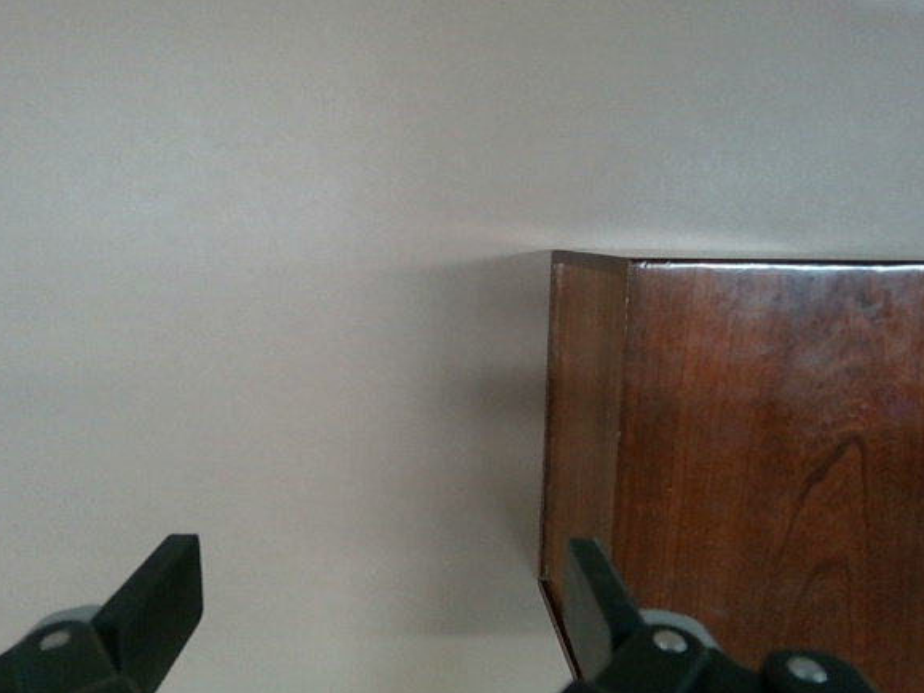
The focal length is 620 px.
Looking at the image, is the glossy wooden box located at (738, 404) situated on the gripper's left or right? Tell me briefly.
Right, no doubt.
What distance separates the glossy wooden box from the camera? Tell me briefly.
Somewhere near 401 millimetres.
